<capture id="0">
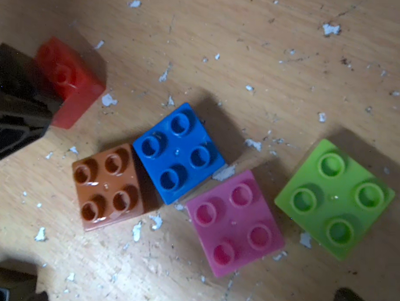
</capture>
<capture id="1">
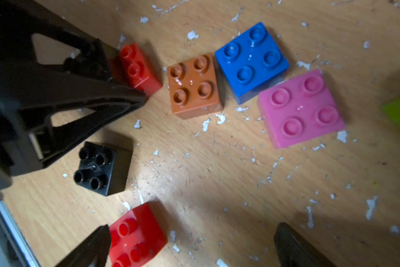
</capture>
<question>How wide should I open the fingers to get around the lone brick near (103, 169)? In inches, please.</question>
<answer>Around 1.4in, I'd say.</answer>
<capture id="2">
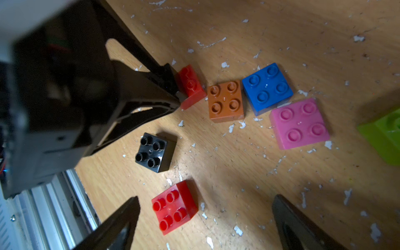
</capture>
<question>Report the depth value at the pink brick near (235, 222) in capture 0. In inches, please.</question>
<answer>Approximately 4.8in.</answer>
